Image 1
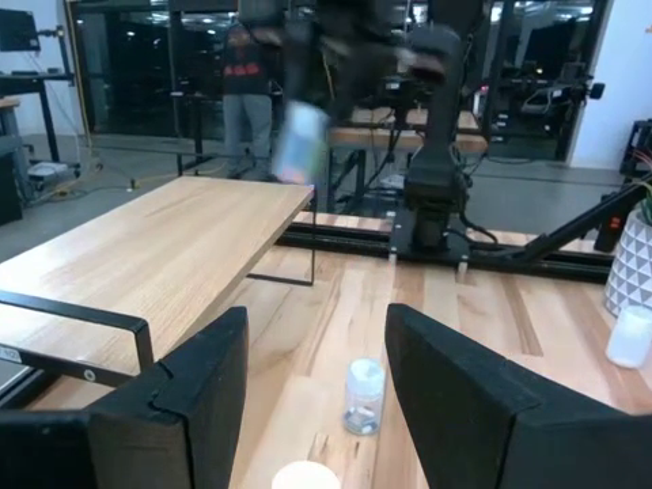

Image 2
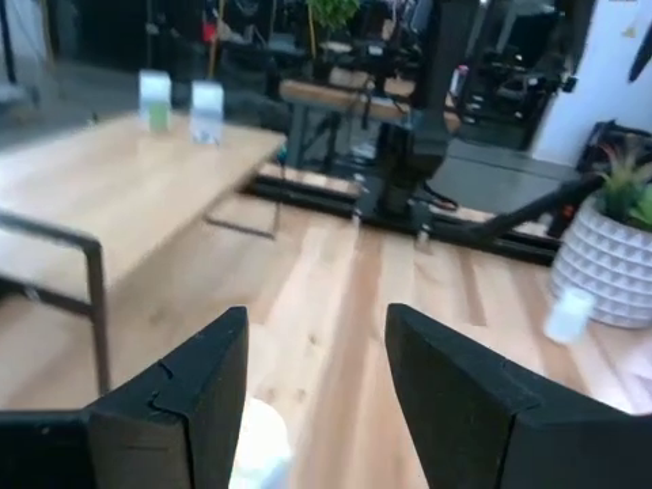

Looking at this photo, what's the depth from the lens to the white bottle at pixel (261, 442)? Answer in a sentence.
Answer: The white bottle at pixel (261, 442) sits about 0.239m away.
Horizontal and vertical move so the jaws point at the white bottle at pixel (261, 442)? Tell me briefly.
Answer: 0.018m left and 0.125m down, then it's aligned.
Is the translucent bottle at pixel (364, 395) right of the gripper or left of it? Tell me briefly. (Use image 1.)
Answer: Right, as far as I can tell.
